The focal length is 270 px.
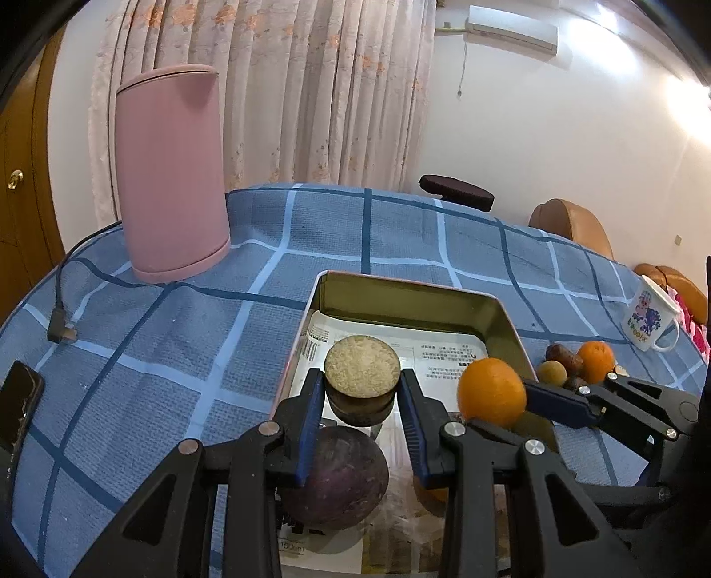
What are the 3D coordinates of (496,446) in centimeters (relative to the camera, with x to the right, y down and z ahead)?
(4.3, 4.3, 6.9)

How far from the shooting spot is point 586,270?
35.2 centimetres

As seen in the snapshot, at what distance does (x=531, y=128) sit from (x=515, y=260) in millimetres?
2305

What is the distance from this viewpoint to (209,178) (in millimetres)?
231

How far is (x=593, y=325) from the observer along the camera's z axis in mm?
276

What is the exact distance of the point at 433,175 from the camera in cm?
206.2

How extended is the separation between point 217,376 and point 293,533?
0.11m

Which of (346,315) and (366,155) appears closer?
(346,315)

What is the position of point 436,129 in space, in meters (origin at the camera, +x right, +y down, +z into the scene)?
(0.712, -1.610, 2.037)

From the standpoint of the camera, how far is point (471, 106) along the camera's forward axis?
1.78 metres

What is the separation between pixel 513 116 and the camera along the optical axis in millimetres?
1643

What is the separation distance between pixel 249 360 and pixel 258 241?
7.62 inches

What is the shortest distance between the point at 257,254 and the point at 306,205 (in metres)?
0.10

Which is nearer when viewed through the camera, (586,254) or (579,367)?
(579,367)

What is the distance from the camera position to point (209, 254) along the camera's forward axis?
0.875 ft

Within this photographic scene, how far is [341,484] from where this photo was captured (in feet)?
0.28

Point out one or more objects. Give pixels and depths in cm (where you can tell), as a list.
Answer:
- dark purple round fruit (339,478): 8.5 cm
- metal tray (409,295): 21.5 cm
- plug (61,331)
- phone (17,405)
- pink cylinder (171,177): 19.3 cm
- mug (651,318)

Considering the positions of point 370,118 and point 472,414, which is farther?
point 370,118
